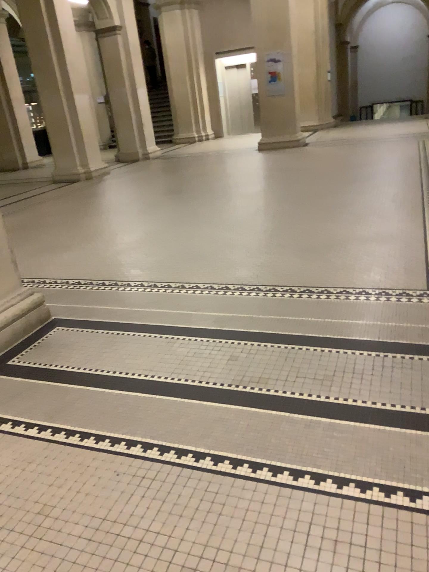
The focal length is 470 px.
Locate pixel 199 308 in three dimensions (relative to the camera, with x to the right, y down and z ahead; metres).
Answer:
(-0.10, 0.20, 3.33)

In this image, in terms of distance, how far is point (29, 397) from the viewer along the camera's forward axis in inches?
98.7

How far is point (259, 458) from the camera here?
1.87 metres

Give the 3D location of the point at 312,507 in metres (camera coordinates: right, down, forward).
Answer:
(0.34, 0.78, 1.62)

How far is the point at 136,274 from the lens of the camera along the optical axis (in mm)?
4098

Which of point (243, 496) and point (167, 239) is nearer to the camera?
point (243, 496)

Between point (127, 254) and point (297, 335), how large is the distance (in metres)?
2.30

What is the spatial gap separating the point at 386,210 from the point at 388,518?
3940 mm

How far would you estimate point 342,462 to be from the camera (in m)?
1.81

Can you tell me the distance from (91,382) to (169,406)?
1.80 feet

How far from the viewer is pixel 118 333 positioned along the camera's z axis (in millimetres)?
3127

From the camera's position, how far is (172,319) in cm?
321

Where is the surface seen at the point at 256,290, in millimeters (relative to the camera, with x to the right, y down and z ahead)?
(321, 79, 3490)

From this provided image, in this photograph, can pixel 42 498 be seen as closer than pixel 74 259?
Yes

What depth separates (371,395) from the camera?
2166 millimetres

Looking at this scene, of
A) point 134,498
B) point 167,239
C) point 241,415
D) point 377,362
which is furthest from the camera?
point 167,239

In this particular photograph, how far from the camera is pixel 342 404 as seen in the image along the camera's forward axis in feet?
7.06

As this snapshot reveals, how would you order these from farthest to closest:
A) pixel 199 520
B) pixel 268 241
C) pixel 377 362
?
pixel 268 241 > pixel 377 362 > pixel 199 520

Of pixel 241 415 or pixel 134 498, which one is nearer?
pixel 134 498

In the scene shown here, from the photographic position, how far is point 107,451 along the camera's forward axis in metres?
2.03

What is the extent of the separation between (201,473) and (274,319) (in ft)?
4.46

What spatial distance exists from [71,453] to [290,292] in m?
1.89

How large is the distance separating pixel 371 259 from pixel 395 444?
2.19 meters
